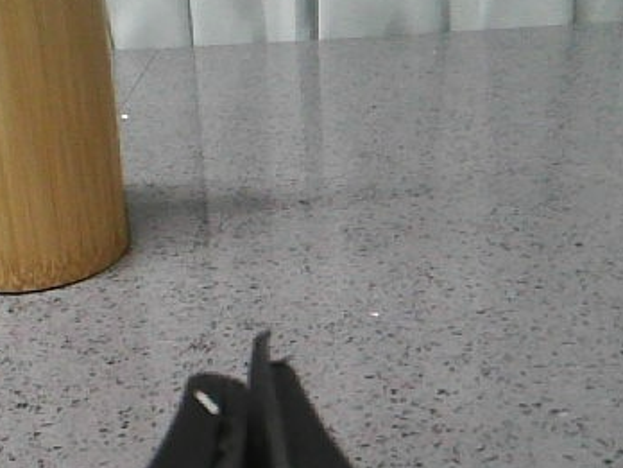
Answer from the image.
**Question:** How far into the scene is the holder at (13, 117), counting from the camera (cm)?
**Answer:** 32.5cm.

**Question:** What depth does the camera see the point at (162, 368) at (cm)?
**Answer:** 30.5cm.

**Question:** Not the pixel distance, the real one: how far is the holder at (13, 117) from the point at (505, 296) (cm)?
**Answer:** 19.9cm.

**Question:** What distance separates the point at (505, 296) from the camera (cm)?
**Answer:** 34.6cm.

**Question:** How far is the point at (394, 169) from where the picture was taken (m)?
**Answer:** 0.475m.

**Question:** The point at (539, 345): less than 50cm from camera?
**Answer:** Yes.

